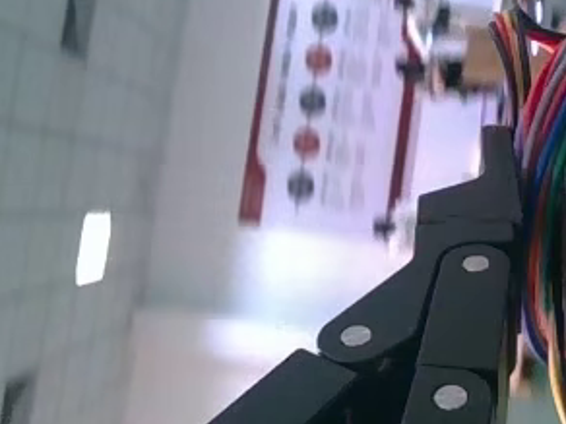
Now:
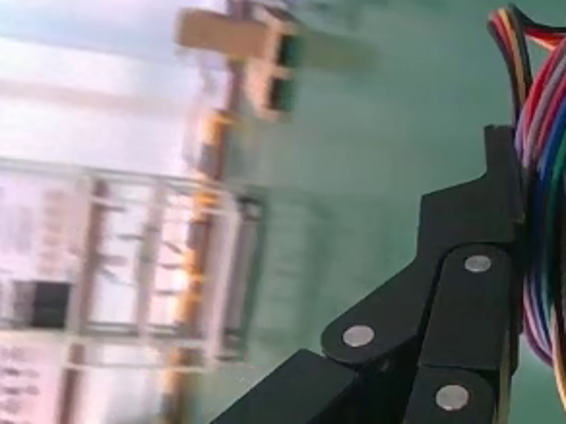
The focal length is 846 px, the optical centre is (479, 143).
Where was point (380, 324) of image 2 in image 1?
on the gripper
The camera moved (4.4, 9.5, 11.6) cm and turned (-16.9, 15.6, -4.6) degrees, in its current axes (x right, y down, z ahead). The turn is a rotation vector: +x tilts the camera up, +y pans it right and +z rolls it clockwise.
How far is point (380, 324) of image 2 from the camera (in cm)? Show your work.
Match in image 1: it moves with the camera, so can't triangulate
Depth by eye ≈ 10.9 cm
